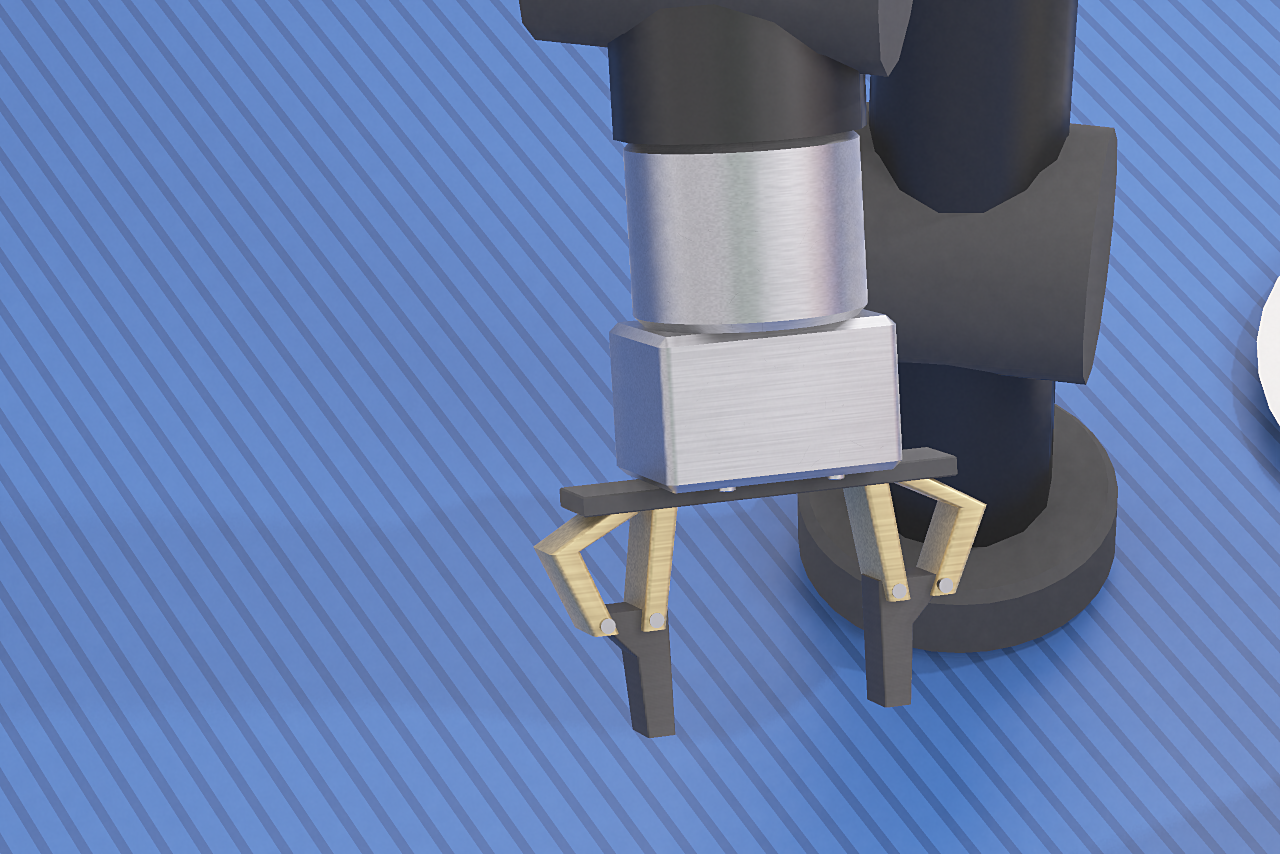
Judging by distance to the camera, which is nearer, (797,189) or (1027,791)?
(797,189)

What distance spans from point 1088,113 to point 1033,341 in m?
0.36

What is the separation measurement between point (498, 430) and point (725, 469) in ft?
1.94

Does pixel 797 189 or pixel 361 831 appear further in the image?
pixel 361 831

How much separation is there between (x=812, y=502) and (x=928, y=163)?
190mm

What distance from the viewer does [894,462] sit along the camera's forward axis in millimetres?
1374

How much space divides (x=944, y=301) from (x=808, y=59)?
403mm

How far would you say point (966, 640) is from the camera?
72.12 inches

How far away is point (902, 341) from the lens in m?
1.75

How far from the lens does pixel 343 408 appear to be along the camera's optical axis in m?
1.95

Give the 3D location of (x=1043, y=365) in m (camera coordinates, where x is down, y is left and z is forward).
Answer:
(-0.023, -0.150, 1.746)

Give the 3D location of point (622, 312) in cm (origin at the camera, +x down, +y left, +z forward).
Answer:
(-4.9, 0.7, 199.1)

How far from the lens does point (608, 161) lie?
2061 millimetres

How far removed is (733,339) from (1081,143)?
0.42m

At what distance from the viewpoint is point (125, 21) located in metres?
2.14

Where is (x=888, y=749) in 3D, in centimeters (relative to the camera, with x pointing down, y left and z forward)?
(12.4, -9.6, 180.7)

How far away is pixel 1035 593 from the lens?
182.3cm

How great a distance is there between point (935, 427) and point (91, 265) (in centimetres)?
42.5

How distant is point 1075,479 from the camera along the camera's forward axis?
186.0cm

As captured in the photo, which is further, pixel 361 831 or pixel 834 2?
pixel 361 831

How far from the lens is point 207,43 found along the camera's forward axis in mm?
2130
